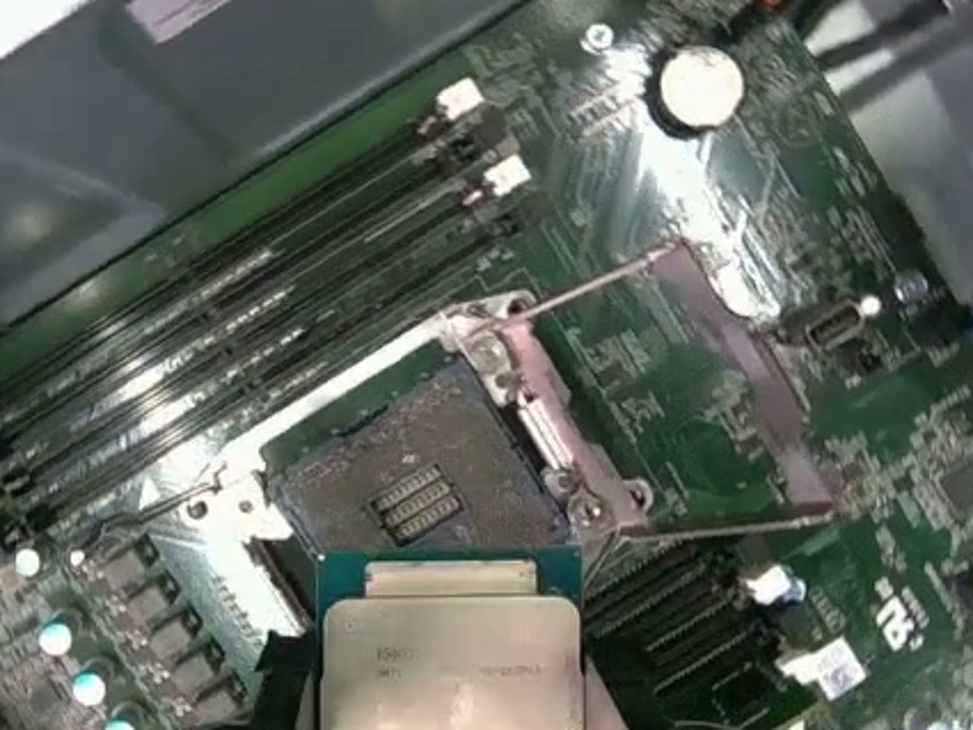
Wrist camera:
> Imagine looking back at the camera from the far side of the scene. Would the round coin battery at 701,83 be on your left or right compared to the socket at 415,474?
left
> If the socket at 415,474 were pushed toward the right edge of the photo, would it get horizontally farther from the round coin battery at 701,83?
no
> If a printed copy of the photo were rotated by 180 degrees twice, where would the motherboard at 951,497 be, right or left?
right
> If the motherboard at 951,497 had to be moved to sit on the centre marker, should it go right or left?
left
